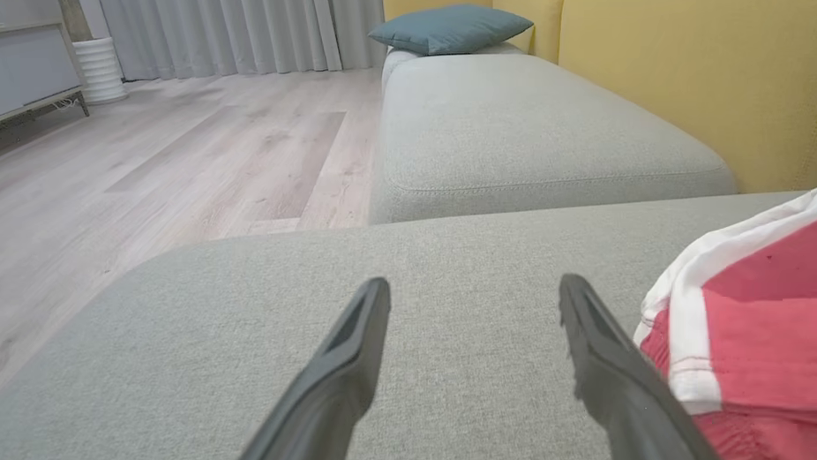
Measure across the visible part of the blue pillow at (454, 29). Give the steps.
True size ≈ 66.1 cm
Endpoints: (368, 34), (532, 25)
Apparent size = sqrt((532 - 368)^2 + (34 - 25)^2) = 164 px
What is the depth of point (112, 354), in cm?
28.1
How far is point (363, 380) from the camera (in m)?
0.082
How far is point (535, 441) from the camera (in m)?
0.211
